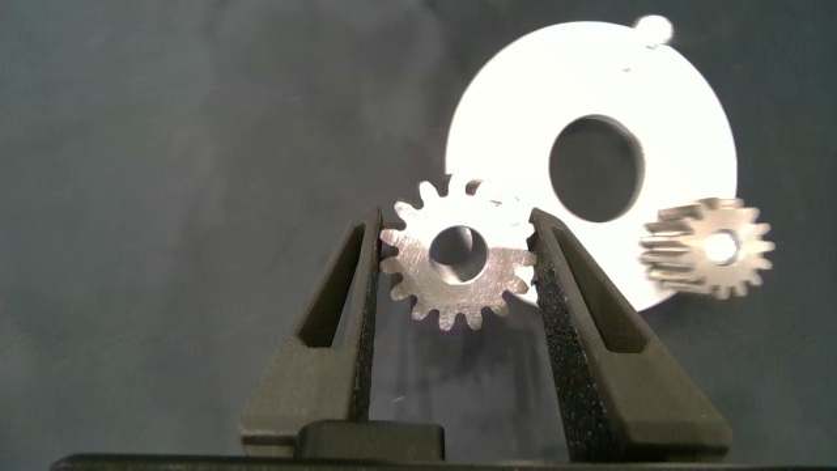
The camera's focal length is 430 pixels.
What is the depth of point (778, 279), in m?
0.21
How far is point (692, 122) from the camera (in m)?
0.20
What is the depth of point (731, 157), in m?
0.20
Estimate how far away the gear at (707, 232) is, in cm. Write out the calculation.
True span ≈ 4.0 cm
Opposite edges: (705, 294), (709, 198)
Span in pixels = sqrt((709 - 705)^2 + (294 - 198)^2) = 96 px
Distance = focal length * true span / span in pixels = 430 * 4.0 / 96 = 17.9 cm
